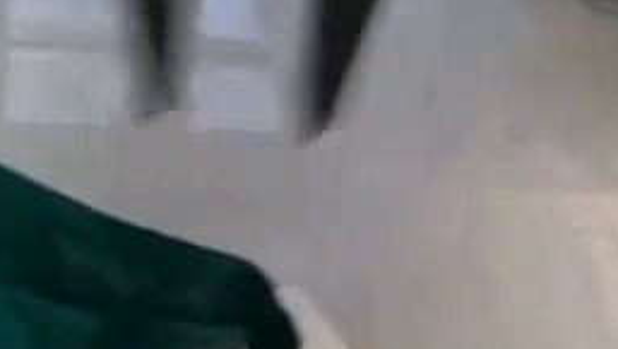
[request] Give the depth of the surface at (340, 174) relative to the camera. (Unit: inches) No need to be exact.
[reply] 13 in from the camera.
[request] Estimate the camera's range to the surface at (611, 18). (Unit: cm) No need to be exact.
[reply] Close to 48 cm.
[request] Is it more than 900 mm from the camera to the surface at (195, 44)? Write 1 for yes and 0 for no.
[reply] 0
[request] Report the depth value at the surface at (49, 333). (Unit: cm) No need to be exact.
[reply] 23 cm.
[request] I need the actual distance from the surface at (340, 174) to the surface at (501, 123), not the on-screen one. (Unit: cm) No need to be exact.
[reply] My estimate is 10 cm.
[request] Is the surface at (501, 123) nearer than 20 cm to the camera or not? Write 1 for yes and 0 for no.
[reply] 0
